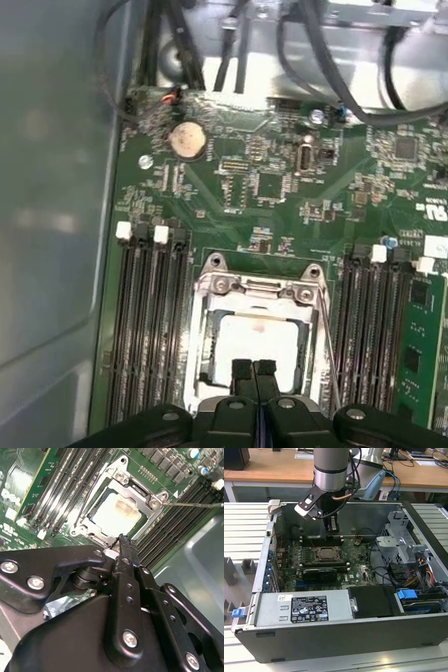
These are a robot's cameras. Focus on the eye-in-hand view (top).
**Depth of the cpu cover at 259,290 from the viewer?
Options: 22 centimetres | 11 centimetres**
22 centimetres

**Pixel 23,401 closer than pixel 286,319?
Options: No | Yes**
Yes

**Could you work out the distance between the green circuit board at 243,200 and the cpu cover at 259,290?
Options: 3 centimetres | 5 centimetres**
5 centimetres

